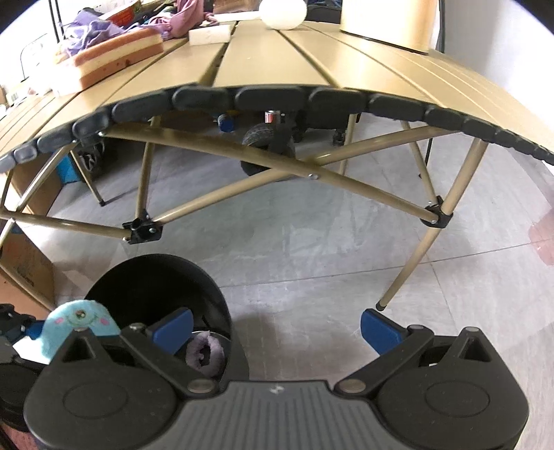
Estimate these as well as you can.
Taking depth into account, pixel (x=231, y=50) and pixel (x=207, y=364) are 48.4 centimeters apart.
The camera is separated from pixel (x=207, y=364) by 44.4 centimeters.
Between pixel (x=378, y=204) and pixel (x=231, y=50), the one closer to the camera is pixel (x=231, y=50).
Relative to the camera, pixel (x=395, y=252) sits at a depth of 65.3 centimeters.
